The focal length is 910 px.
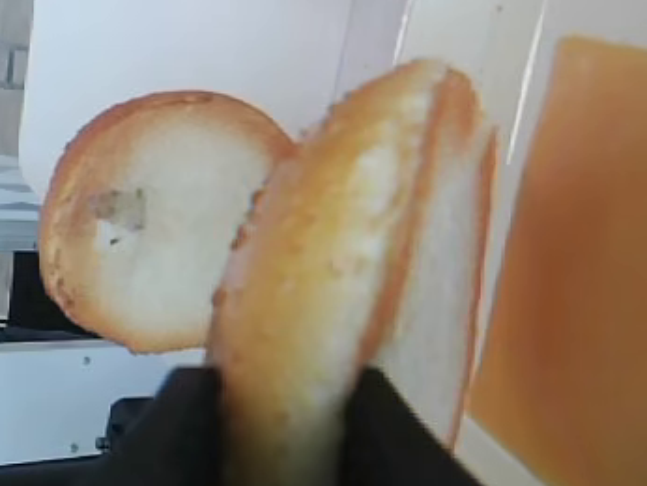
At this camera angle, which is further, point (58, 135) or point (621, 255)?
point (58, 135)

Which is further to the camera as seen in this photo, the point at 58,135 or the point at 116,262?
the point at 58,135

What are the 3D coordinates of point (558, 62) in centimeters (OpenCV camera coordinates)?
(4.6, -3.5, 18.1)

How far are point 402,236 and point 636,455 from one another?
7.7 centimetres

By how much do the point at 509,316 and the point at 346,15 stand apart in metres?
0.17

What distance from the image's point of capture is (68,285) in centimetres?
29.7

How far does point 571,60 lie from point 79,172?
0.17 meters

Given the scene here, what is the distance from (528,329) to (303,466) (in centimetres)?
9.1

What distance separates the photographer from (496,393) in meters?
0.19

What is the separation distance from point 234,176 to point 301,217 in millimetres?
206

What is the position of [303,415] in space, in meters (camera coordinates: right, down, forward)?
(-0.002, 0.020, 0.106)

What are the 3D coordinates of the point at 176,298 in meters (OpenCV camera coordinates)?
(-0.052, 0.019, 0.319)

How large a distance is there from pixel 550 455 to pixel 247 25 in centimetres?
26.4

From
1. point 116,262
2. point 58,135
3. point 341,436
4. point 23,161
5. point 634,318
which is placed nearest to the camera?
point 341,436

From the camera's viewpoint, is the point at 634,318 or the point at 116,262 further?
the point at 116,262

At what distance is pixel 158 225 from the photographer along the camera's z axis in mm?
306

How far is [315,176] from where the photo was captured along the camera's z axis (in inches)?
4.53

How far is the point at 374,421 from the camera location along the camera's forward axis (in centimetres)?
10.1

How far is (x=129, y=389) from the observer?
1.01m

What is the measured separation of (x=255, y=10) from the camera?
387 millimetres

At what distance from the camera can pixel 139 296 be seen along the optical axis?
311 mm

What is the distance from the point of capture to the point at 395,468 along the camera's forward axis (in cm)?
9.1

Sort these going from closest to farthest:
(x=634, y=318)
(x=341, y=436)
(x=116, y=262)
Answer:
(x=341, y=436)
(x=634, y=318)
(x=116, y=262)
